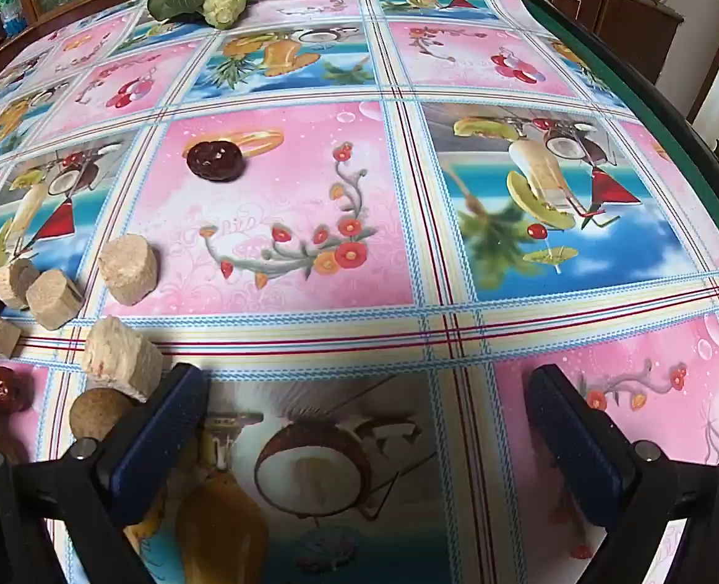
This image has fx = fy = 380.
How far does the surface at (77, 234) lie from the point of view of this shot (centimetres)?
Approximately 14.7 centimetres.
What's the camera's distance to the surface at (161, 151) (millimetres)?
Roughly 175 millimetres.
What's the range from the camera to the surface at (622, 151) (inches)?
The depth is 7.1 inches.
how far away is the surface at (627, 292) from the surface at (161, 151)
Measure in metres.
~0.236 metres
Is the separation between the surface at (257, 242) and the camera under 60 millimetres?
no
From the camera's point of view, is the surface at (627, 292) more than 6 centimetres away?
yes
